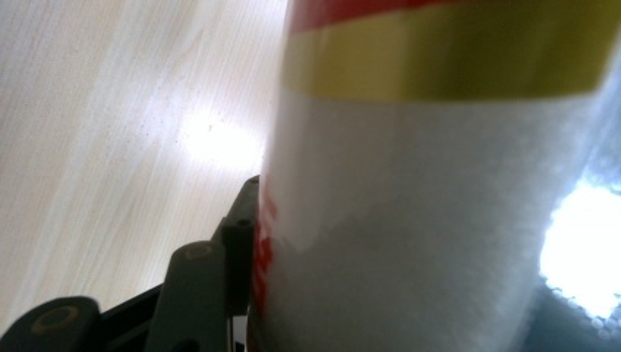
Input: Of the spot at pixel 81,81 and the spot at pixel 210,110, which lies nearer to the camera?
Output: the spot at pixel 81,81
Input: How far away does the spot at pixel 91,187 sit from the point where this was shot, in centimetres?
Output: 18.9 centimetres
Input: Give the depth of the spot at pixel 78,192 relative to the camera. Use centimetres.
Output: 18.1 centimetres
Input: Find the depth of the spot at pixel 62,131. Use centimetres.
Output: 16.0 centimetres
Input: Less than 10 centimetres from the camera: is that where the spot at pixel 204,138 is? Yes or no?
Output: no
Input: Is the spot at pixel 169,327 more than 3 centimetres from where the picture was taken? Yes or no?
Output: yes
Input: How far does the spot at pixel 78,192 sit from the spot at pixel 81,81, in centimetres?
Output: 6.3 centimetres
